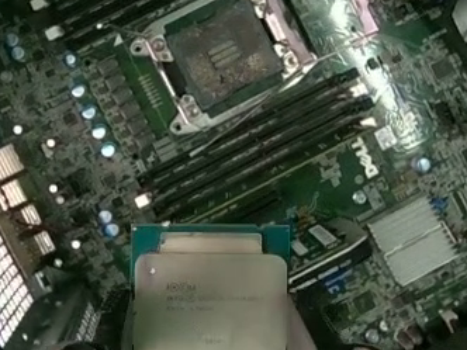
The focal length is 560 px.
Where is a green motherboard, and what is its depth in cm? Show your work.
Pixel: (251, 65)
Endpoints: (58, 253), (447, 42)
Span in pixels = √((447 - 58)² + (253 - 42)²) = 443 px
Actual span ≈ 28.2 cm
Distance from the camera = focal length × actual span / span in pixels = 560 × 28.2 / 443 = 35.6 cm
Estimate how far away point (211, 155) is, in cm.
35.2
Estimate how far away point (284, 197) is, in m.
0.35
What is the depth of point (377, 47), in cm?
35.7
